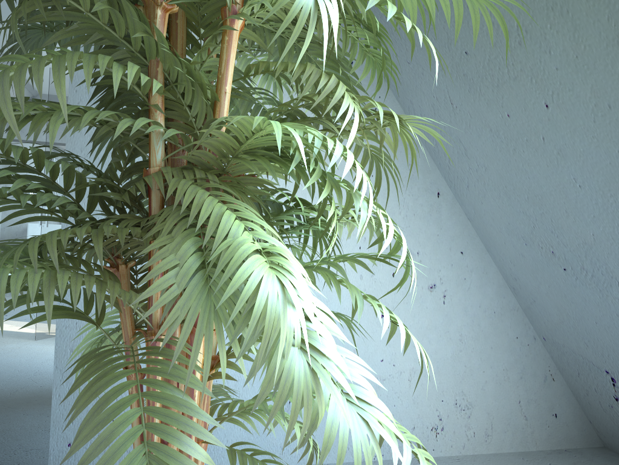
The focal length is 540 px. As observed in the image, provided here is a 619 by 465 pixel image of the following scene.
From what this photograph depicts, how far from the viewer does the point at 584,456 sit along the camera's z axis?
2.22 meters

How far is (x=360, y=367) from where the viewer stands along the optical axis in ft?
2.26

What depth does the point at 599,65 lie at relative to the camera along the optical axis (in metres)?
1.23

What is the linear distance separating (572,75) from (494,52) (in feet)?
0.82

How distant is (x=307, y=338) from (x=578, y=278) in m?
1.49

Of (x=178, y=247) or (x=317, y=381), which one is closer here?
(x=317, y=381)

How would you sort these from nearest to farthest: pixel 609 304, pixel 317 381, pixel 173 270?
1. pixel 317 381
2. pixel 173 270
3. pixel 609 304

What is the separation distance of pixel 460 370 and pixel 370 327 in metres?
0.43

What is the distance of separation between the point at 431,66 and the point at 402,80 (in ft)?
0.71

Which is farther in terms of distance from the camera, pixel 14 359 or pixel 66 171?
pixel 14 359

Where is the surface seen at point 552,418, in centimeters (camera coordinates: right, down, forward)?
(104, 79, 228)

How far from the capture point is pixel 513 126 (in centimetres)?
161

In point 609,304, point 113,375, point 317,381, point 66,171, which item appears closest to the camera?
point 317,381

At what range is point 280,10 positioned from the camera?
0.89 m

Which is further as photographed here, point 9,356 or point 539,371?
point 539,371

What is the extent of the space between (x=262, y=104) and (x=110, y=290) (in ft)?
1.75

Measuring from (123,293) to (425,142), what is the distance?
164 centimetres

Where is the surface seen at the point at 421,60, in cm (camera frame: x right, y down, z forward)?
(38, -58, 181)

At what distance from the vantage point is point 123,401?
25.3 inches

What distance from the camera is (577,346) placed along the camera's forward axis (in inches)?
80.4

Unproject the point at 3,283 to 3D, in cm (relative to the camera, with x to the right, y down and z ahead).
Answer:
(-34, 6, 60)

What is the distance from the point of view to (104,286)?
0.69 m

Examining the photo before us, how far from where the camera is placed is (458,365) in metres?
2.17
